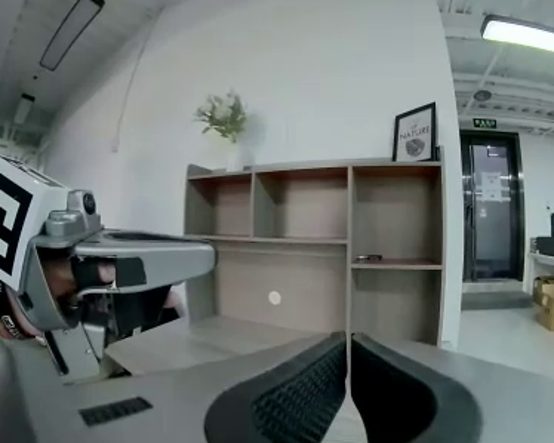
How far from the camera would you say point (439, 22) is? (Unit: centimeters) About 60.3 cm.
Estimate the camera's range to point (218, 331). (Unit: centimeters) Approximately 86.6 cm.
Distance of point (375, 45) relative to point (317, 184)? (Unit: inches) Best guess: 26.1 in.
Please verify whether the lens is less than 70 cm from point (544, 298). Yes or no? no
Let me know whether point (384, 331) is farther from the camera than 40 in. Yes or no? no
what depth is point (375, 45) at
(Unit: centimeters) Close to 73.5 cm.
